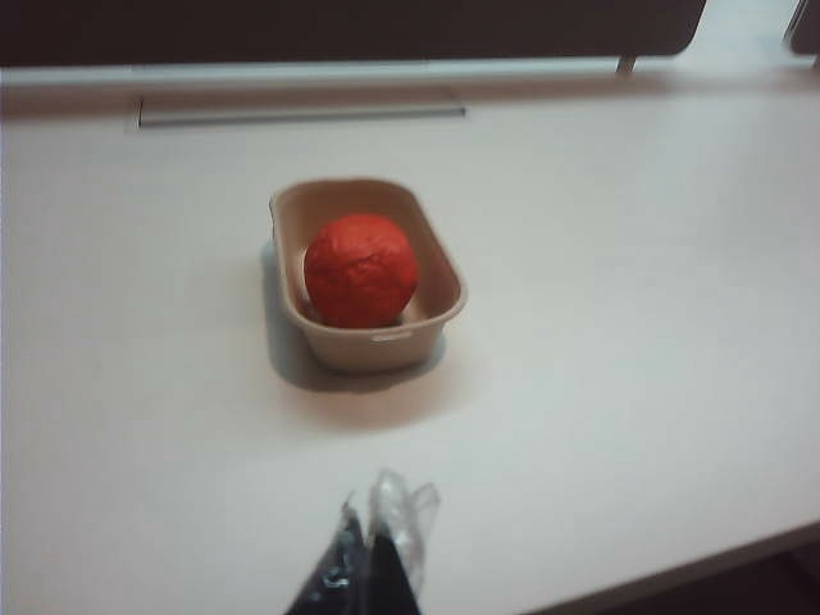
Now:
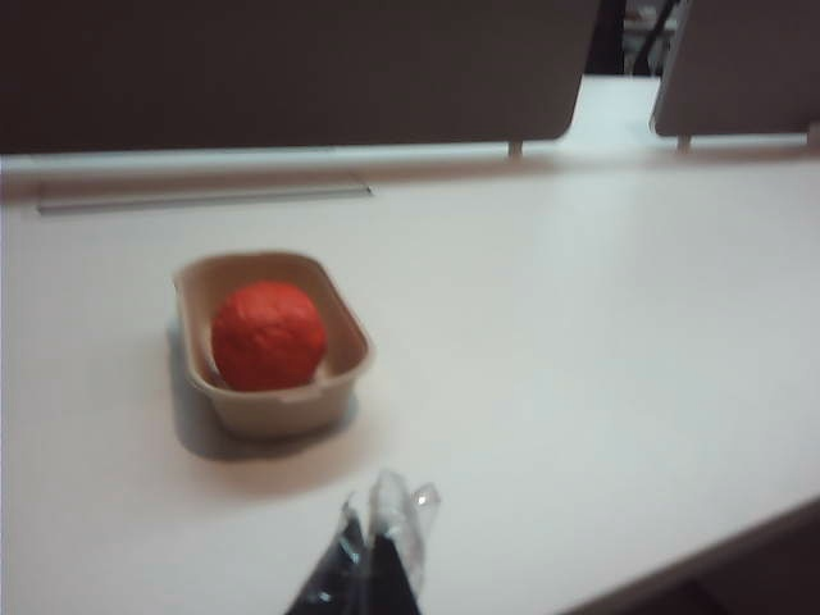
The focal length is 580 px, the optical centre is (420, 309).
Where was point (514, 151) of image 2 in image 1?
[626, 68]
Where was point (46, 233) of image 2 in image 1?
[148, 148]
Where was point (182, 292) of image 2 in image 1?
[277, 219]
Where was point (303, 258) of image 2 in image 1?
[396, 186]
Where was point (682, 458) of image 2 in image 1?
[792, 428]
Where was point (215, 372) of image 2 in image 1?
[308, 302]
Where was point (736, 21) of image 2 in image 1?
out of view
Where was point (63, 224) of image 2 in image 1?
[164, 139]
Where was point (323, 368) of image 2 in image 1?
[413, 305]
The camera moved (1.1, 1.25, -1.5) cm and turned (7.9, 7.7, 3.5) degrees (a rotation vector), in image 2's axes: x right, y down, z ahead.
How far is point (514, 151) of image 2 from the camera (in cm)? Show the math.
Same point in image 1: (626, 68)
Lens distortion: small
With the camera's turn undone = (626, 68) rotated by (-7.9, -7.7, -3.5) degrees = (523, 155)
Disparity in x = 523 - 514 = 9 px, too small to triangulate
Estimated depth ≈ 101.5 cm
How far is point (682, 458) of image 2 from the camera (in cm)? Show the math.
Same point in image 1: (792, 428)
Lens distortion: small
With the camera's turn undone = (792, 428) rotated by (-7.9, -7.7, -3.5) degrees = (709, 482)
Disparity in x = 709 - 682 = 27 px
Pixels from centre = 709 - 420 = 289 px
Depth = (focal length * move right - pixels from centre * move ahead) / disparity = (580 * 1.1 - 289 * (-1.5)) / 27 = (638 - (-433.5)) / 27 = 1071.5 / 27 = 39.7 cm
